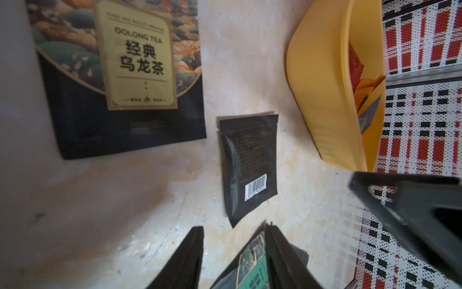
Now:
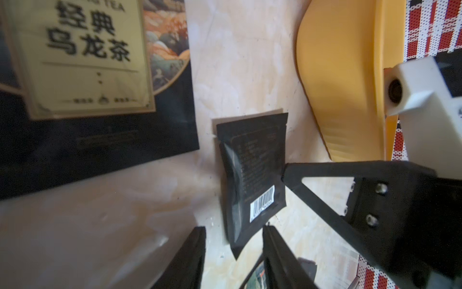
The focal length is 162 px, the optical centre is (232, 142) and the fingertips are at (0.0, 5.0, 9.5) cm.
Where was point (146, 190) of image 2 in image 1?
[168, 164]
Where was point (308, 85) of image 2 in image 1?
[296, 93]
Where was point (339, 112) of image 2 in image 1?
[322, 116]
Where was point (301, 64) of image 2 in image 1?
[290, 75]
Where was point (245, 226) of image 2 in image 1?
[240, 203]
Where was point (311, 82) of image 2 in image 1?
[299, 90]
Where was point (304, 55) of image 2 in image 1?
[292, 68]
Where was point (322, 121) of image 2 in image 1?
[311, 124]
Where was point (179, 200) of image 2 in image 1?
[191, 174]
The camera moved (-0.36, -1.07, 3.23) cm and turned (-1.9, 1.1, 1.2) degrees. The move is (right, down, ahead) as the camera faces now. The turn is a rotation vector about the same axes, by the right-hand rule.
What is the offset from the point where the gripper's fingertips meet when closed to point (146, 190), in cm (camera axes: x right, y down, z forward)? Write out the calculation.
In image 1: (168, 164)
Lens distortion: small
Without the rotation = (168, 164) rotated by (1.9, -1.1, -1.2) degrees = (165, 160)
Shift in y = 160 - 190 = -30 px
Pixels from centre = 160 - 142 = 18 px
Depth = (focal length * move down - pixels from centre * move ahead) / shift = (162 * (-1.07) - 18 * 3.23) / (-30) = (-173.34 - 58.14) / (-30) = -231.48 / (-30) = 7.7 cm
Right of the camera: about -4.1 cm
Down from the camera: about 2.1 cm
From the fingertips = (right, down, depth) - fingertips = (-4.1, 2.1, 7.7) - (0.0, 5.0, 9.5) = (-4.1, -2.9, -1.8) cm
Would closing now pinch that exact spot? no
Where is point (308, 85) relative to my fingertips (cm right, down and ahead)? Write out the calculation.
In image 1: (296, 93)
Lens distortion: small
Without the rotation = (296, 93) rotated by (1.9, -1.1, -1.2) degrees = (292, 86)
Shift in x = 292 - 308 = -16 px
Pixels from centre = 292 - 232 = 60 px
Depth = (focal length * move right - pixels from centre * move ahead) / shift = (162 * (-0.36) - 60 * 3.23) / (-16) = (-58.32 - 193.8) / (-16) = -252.12 / (-16) = 15.8 cm
Right of the camera: about 7.4 cm
Down from the camera: about -5.2 cm
From the fingertips = (right, down, depth) - fingertips = (7.4, -5.2, 15.8) - (0.0, 5.0, 9.5) = (7.4, -10.2, 6.3) cm
Would closing now pinch that exact spot? no
